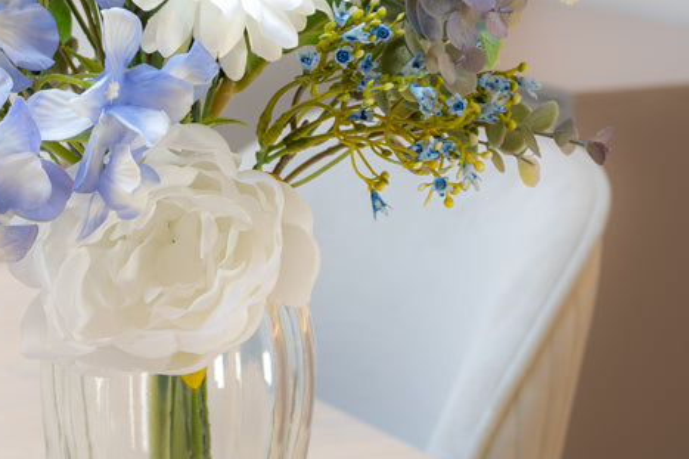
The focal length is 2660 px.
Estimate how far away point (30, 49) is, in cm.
106.2
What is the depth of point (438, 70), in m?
1.077
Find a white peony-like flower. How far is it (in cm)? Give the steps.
Position in the image: (171, 264)
Endpoints: (22, 335), (303, 201)
Apparent size = √((303 - 22)² + (335 - 201)²) = 311 px
Real size ≈ 12.7 cm
Distance = focal length · real size / apparent size = 2660 · 12.7 / 311 = 108.6 cm
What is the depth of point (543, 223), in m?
1.634
